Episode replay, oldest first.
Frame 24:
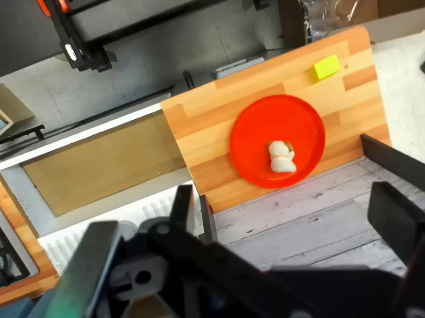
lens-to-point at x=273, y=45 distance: 109 cm
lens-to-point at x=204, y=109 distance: 59 cm
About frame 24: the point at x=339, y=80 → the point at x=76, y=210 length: 61 cm
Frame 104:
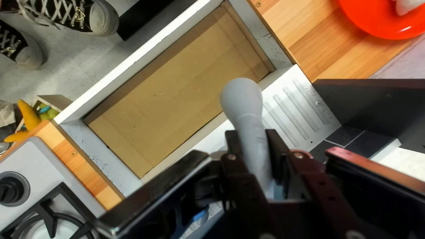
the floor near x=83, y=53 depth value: 93 cm
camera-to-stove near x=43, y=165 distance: 33 cm
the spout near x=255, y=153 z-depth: 15 cm
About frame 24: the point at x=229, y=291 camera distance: 8 cm
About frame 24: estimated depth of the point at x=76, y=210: 73 cm
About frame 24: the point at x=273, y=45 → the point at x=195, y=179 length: 66 cm
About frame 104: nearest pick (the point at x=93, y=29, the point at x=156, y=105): the point at x=156, y=105
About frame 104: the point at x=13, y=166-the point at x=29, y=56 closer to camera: the point at x=13, y=166
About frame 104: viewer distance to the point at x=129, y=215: 9 cm
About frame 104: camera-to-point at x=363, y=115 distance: 30 cm
